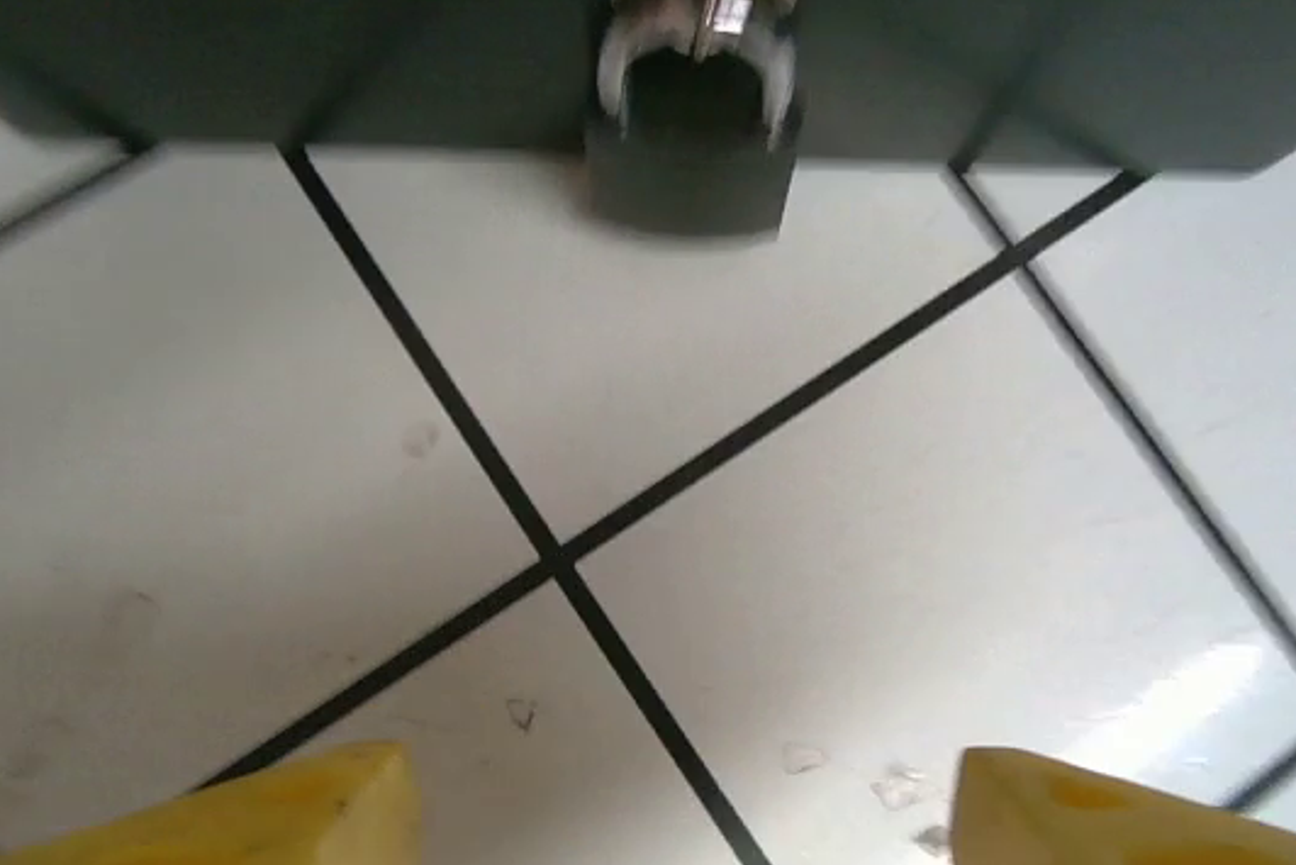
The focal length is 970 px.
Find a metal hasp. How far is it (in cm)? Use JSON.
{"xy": [693, 101], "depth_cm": 13.7}
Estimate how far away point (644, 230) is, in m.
0.17
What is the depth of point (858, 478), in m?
0.17
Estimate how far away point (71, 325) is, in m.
0.16
